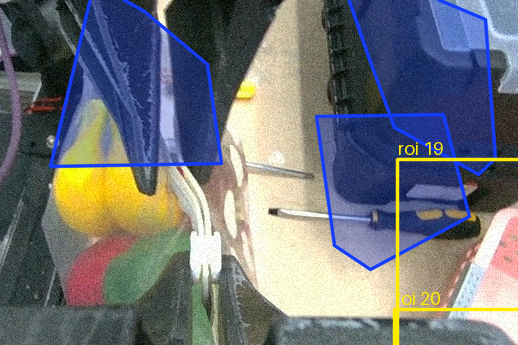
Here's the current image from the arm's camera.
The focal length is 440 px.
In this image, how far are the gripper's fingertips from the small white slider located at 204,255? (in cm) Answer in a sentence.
The gap from the gripper tips to the small white slider located at 204,255 is around 1.0 cm.

